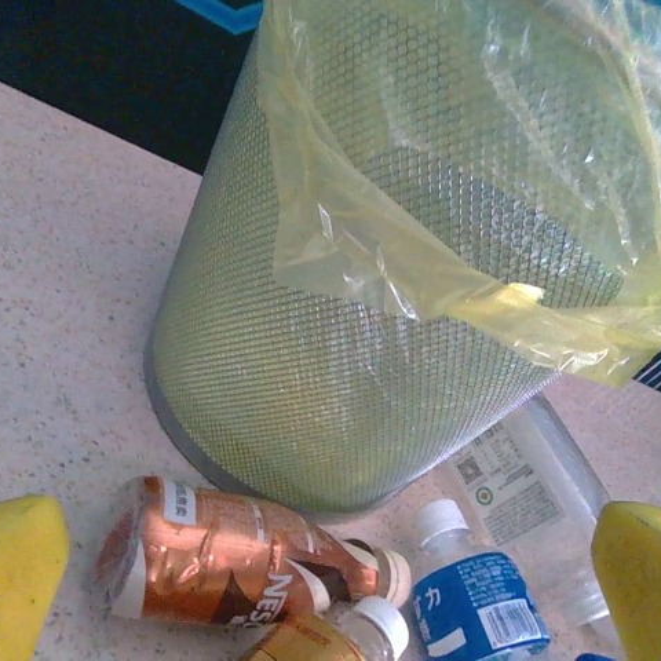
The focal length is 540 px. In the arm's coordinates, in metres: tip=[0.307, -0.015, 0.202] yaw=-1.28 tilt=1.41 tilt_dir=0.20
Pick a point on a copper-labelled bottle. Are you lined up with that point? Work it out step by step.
Copper-labelled bottle: pixel (225, 550)
Spot straight below the gripper: below the picture
Gap right in the picture ≈ 0.023 m
Gap up in the picture ≈ 0.067 m
Picture right, in the arm's axes = (cos(yaw), sin(yaw)) = (cos(-1.28), sin(-1.28)) = (0.287, -0.958)
Picture up, in the arm's axes = (-sin(yaw), cos(yaw)) = (0.958, 0.287)
Move = gap right * picture right + gap up * picture up = 0.023 * (0.287, -0.958) + 0.067 * (0.958, 0.287) = (0.071, -0.003) m
Goal = tip + move = (0.307, -0.015) + (0.071, -0.003) = (0.378, -0.018) m
Distance to move = sqrt(0.071^2 + (-0.003)^2) = 0.071 m
Lined up (within 0.02 m)? 0.071 >= 0.02, so no
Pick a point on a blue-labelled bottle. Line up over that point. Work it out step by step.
Blue-labelled bottle: pixel (477, 617)
Spot straight below the gripper: below the picture
Gap right in the picture ≈ 0.164 m
Gap up in the picture ≈ 0.075 m
Picture right, in the arm's axes = (cos(yaw), sin(yaw)) = (cos(-1.28), sin(-1.28)) = (0.287, -0.958)
Picture up, in the arm's axes = (-sin(yaw), cos(yaw)) = (0.958, 0.287)
Move = gap right * picture right + gap up * picture up = 0.164 * (0.287, -0.958) + 0.075 * (0.958, 0.287) = (0.119, -0.136) m
Goal = tip + move = (0.307, -0.015) + (0.119, -0.136) = (0.426, -0.151) m
Distance to move = sqrt(0.119^2 + (-0.136)^2) = 0.181 m
Lined up already (within 0.02 m)? 0.181 >= 0.02, so no
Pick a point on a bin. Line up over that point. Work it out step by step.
Bin: pixel (336, 373)
Spot straight below the gripper: below the picture
Gap right in the picture ≈ 0.040 m
Gap up in the picture ≈ 0.124 m
Picture right, in the arm's axes = (cos(yaw), sin(yaw)) = (cos(-1.28), sin(-1.28)) = (0.287, -0.958)
Picture up, in the arm's axes = (-sin(yaw), cos(yaw)) = (0.958, 0.287)
Move = gap right * picture right + gap up * picture up = 0.040 * (0.287, -0.958) + 0.124 * (0.958, 0.287) = (0.130, -0.003) m
Goal = tip + move = (0.307, -0.015) + (0.130, -0.003) = (0.437, -0.018) m
Distance to move = sqrt(0.130^2 + (-0.003)^2) = 0.130 m
Lined up already (within 0.02 m)? 0.130 >= 0.02, so no
